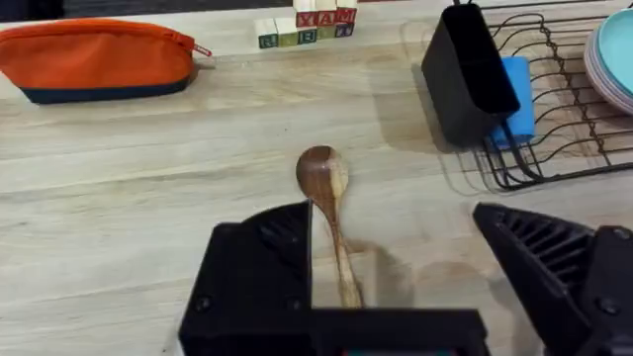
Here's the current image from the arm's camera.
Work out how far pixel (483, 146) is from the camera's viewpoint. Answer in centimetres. About 52.3 cm from the camera.
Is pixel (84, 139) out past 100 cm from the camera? no
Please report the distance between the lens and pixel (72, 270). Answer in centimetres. Estimated at 42.6 cm.
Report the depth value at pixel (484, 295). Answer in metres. Its depth is about 0.455 m.
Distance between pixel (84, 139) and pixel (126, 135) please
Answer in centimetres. Best guess: 5.3 cm.
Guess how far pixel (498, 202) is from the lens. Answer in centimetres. That's 49.9 cm.
